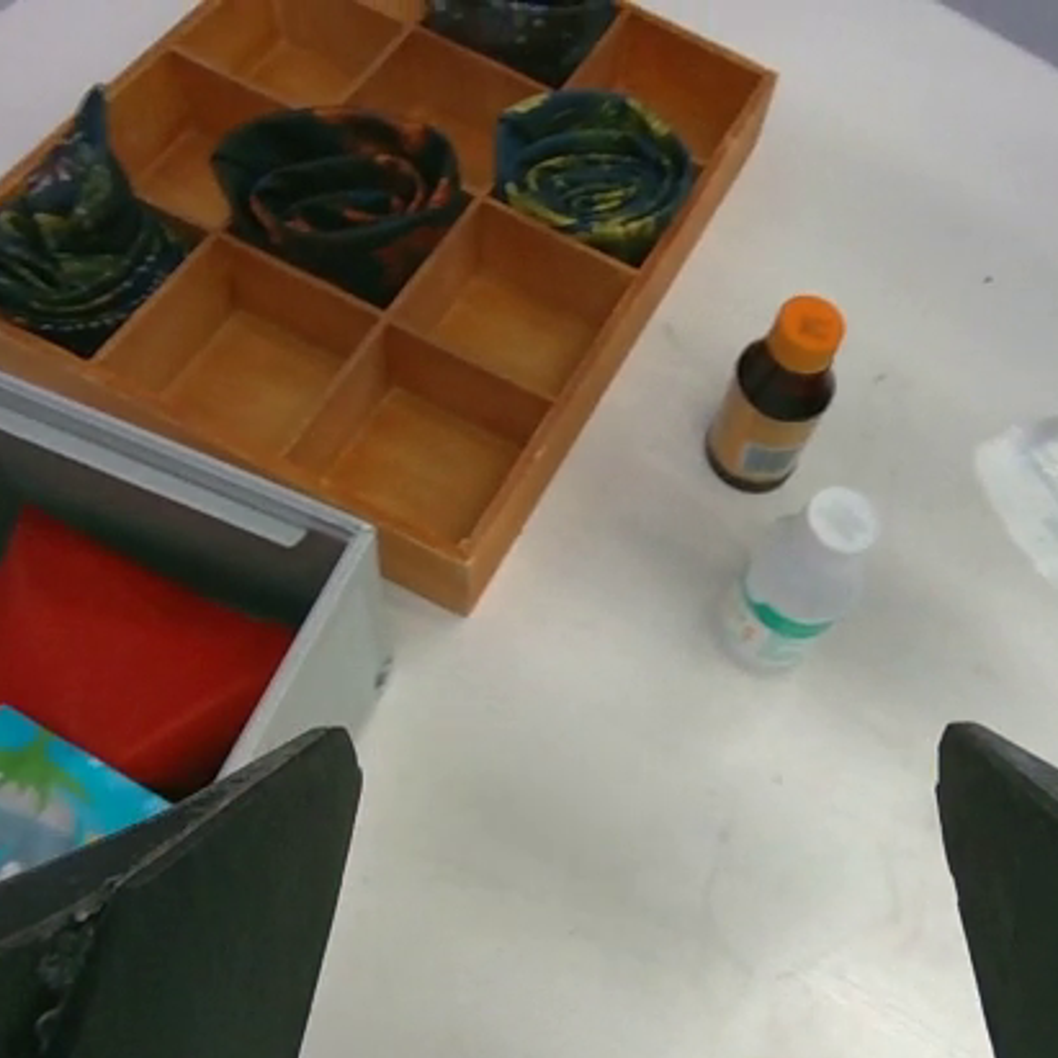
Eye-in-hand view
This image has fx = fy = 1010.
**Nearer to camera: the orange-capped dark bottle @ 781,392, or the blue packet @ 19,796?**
the blue packet

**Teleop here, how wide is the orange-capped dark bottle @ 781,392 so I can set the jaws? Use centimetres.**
4 cm

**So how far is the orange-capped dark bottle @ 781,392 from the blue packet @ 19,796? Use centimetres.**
31 cm

